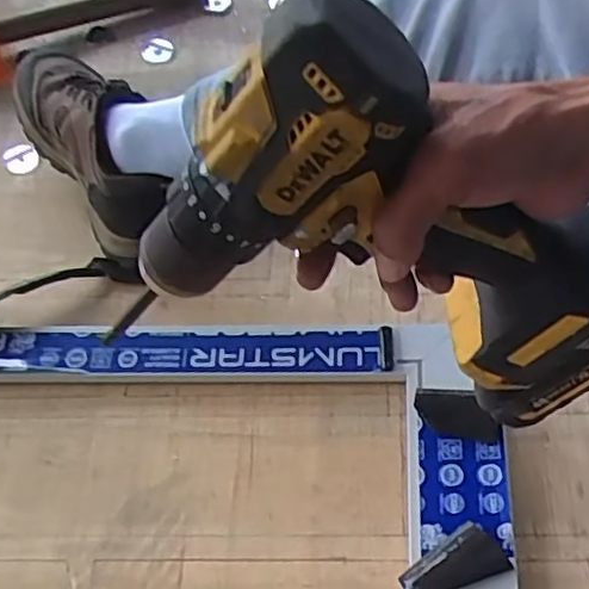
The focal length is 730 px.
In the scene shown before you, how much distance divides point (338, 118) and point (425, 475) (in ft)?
1.199

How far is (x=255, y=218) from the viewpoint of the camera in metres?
0.289

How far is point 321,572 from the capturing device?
1.743 feet

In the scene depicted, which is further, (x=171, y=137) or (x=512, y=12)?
(x=171, y=137)

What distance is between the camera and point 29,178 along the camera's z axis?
78.2 cm

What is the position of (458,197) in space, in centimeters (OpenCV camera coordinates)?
(6.3, -3.7, 27.9)

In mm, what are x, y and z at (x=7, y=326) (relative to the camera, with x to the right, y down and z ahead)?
(-249, 29, 674)

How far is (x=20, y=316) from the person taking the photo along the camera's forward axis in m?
0.679

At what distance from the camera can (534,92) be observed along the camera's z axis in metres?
0.279

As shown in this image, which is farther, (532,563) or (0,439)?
(0,439)

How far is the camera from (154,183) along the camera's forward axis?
646 millimetres

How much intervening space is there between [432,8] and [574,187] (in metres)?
0.183

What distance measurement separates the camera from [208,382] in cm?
62.8

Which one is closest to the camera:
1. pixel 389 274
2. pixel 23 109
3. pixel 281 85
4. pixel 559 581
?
pixel 281 85

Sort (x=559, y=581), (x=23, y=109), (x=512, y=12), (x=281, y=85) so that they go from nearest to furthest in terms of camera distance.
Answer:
1. (x=281, y=85)
2. (x=512, y=12)
3. (x=559, y=581)
4. (x=23, y=109)

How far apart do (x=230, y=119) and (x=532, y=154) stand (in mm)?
113

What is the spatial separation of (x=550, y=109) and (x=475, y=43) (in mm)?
150

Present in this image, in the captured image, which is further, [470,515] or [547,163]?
[470,515]

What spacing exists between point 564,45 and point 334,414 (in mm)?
345

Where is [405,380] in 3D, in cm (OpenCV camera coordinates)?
(9.2, 7.1, 59.2)

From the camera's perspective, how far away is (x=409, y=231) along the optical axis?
288 millimetres

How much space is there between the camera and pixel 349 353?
611 millimetres
